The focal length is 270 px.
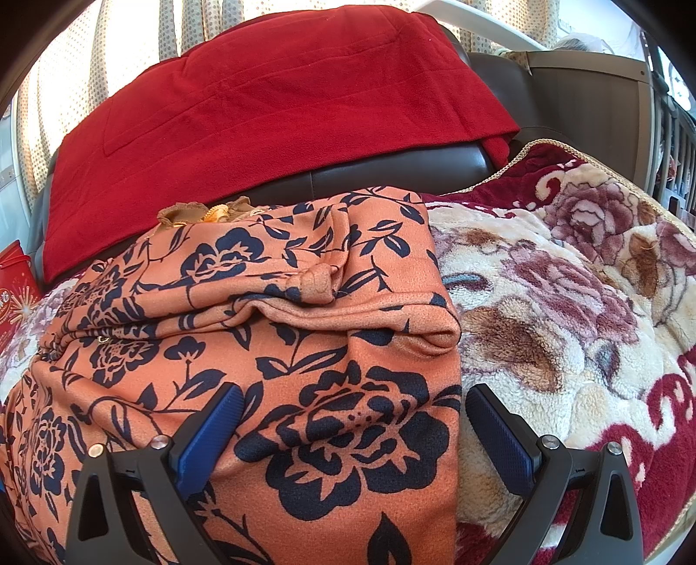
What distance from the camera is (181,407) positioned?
0.099 metres

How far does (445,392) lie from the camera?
0.093m

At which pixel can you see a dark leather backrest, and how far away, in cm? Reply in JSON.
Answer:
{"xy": [391, 173], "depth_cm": 39.3}

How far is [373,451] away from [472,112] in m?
0.500

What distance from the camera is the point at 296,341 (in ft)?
0.406

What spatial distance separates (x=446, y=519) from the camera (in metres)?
0.067

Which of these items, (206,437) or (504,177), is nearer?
(206,437)

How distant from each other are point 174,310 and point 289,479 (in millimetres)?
105

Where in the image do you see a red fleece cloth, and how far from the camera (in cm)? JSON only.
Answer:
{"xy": [260, 121], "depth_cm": 34.0}

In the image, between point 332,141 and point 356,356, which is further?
point 332,141

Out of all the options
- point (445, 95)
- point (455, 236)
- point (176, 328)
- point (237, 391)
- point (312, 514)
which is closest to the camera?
point (312, 514)

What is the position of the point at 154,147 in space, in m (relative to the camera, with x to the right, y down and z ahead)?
(-0.377, -0.296, 0.335)

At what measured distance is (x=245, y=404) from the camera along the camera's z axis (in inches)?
4.07

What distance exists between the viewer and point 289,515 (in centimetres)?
6.7

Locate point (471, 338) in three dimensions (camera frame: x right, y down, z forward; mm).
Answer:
(63, 19, 136)

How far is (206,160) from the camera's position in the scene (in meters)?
0.346

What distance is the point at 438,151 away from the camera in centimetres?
38.8

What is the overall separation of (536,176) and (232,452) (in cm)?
48.3

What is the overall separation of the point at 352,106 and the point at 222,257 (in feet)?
1.151
